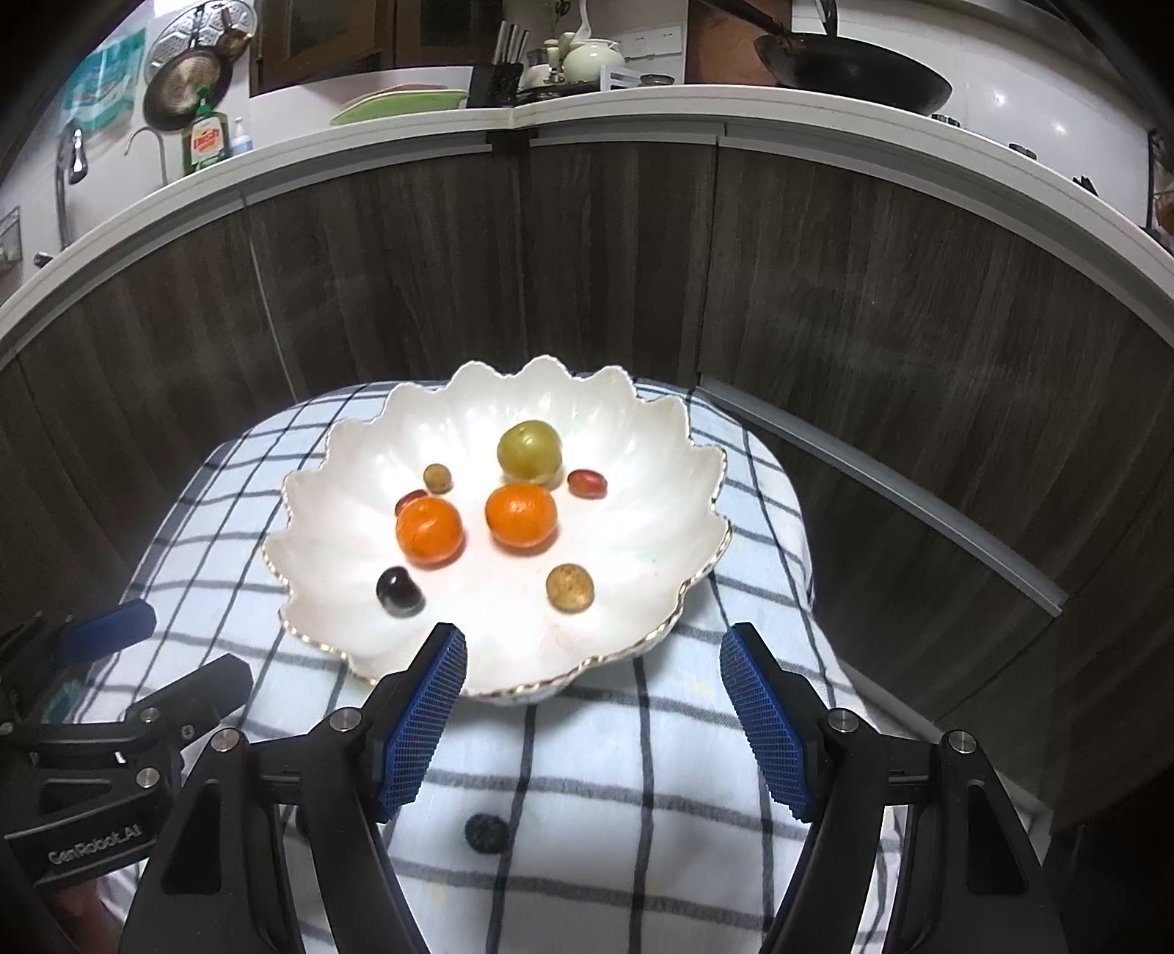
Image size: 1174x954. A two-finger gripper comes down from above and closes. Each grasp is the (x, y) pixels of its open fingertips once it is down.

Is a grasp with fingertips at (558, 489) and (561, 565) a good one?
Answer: No

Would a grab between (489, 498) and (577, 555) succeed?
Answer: Yes

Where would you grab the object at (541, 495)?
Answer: [[478, 515], [573, 545]]

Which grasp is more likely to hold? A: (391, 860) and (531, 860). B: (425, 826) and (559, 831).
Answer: B

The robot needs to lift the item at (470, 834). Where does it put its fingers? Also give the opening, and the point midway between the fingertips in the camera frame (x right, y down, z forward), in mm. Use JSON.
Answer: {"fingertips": [[453, 844], [527, 824]], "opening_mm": 38, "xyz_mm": [-49, 153, 165]}

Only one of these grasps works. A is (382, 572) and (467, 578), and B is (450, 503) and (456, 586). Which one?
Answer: B

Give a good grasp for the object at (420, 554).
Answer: [[393, 542], [479, 538]]

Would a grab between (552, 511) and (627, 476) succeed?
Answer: No

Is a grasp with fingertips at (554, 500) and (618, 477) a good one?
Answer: No

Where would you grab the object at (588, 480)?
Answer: [[561, 478], [613, 503]]

